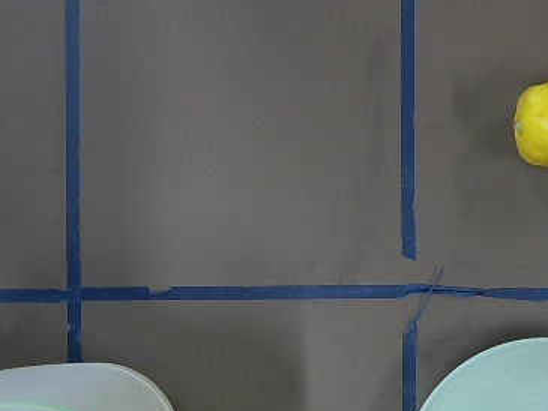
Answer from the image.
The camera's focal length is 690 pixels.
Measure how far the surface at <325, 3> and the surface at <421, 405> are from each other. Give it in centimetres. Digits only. 30.0
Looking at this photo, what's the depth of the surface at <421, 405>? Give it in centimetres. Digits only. 49.4
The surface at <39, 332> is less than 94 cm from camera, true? Yes.
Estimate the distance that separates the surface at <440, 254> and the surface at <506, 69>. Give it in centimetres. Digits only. 14.1
